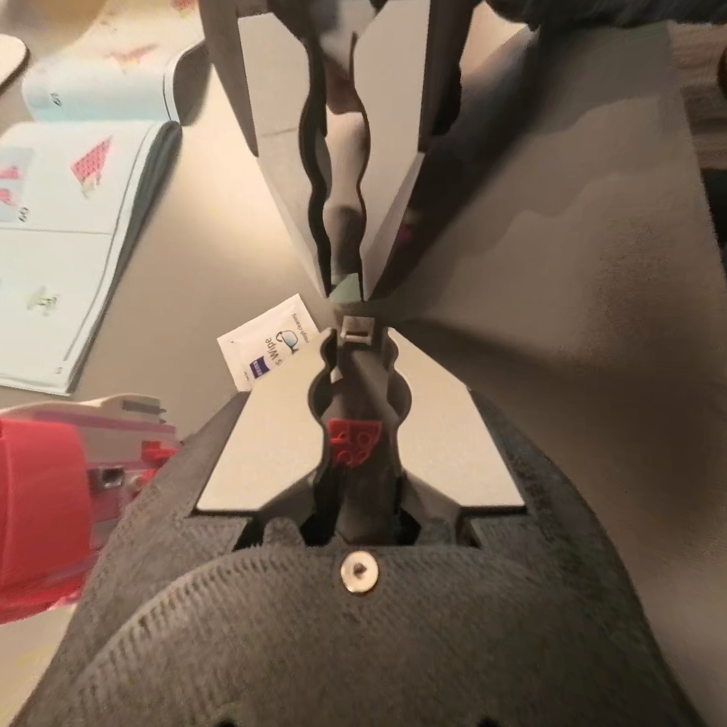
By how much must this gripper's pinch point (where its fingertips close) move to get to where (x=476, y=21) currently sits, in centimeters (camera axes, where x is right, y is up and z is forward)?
(7.7, 21.8, 5.5)

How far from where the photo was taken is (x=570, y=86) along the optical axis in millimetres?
182

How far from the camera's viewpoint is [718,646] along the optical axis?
0.106 m

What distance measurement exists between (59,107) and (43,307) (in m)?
0.165

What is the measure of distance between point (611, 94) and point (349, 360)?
0.217 m

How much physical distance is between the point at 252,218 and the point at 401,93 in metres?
0.113

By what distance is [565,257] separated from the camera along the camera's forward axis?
15.4 centimetres

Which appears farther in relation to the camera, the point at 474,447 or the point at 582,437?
the point at 582,437

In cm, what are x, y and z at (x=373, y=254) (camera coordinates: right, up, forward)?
(0.4, 4.8, 13.5)

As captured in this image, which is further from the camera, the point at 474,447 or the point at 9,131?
the point at 9,131

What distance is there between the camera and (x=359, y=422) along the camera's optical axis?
137mm

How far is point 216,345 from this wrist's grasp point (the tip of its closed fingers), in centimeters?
8.1

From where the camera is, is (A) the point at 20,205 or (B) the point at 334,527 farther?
(A) the point at 20,205

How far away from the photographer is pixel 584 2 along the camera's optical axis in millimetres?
170

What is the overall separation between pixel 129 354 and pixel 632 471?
0.819 ft

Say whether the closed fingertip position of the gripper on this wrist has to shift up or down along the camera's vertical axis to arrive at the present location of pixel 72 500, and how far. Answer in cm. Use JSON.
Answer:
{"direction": "down", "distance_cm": 4.8}

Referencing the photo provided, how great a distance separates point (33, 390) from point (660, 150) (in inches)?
14.39

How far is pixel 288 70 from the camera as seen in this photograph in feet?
0.362

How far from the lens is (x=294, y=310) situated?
0.537ft

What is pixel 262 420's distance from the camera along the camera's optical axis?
0.085 meters

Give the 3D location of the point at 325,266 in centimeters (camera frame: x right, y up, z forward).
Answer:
(-1.8, 4.6, 14.6)

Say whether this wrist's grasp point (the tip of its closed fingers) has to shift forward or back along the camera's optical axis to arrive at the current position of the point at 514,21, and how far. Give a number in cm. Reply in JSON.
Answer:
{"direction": "forward", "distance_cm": 2.7}

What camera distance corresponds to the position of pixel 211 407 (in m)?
0.156

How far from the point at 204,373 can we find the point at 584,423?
18.3 cm

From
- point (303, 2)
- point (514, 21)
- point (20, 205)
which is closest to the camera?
point (303, 2)

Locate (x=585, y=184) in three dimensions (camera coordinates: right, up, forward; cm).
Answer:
(11.9, 9.6, 16.3)

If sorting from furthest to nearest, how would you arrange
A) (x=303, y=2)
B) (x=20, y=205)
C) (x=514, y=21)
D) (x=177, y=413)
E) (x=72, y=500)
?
(x=20, y=205) > (x=514, y=21) > (x=177, y=413) > (x=303, y=2) > (x=72, y=500)
